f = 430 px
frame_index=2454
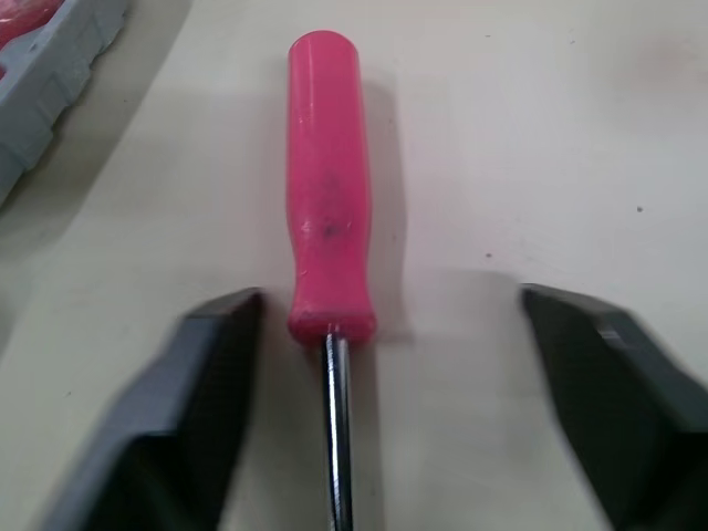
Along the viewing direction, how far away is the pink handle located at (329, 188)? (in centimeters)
9.7 centimeters.
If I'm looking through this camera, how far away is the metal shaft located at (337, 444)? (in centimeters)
7.9 centimeters from the camera.
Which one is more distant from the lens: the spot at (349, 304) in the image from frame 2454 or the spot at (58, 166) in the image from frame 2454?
The farther one is the spot at (58, 166) in the image from frame 2454.
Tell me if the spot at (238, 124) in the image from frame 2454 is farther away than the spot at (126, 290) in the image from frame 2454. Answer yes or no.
yes
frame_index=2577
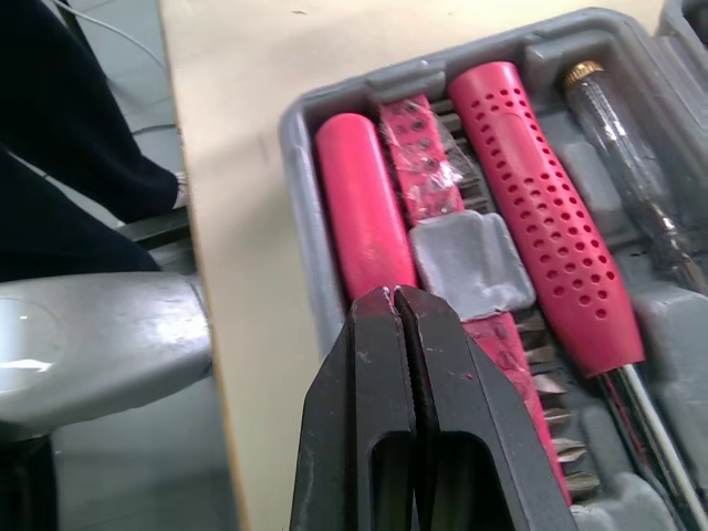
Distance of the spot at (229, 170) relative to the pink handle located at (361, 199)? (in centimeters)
6.4 centimeters
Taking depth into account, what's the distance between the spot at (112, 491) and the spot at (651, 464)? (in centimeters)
Roughly 96.6 centimeters.
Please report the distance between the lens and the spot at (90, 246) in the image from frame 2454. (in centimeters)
Roughly 10.3 centimeters from the viewpoint.
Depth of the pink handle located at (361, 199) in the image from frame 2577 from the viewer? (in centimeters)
Its depth is about 12.9 centimeters.
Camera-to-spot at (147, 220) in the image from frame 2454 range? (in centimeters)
Roughly 10.7 centimeters.
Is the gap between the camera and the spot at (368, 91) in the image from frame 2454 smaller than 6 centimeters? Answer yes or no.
no
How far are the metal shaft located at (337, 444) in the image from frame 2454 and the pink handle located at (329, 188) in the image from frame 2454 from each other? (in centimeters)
Just about 5.3 centimeters.
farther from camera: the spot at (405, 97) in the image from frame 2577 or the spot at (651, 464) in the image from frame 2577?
The spot at (405, 97) in the image from frame 2577, by depth.
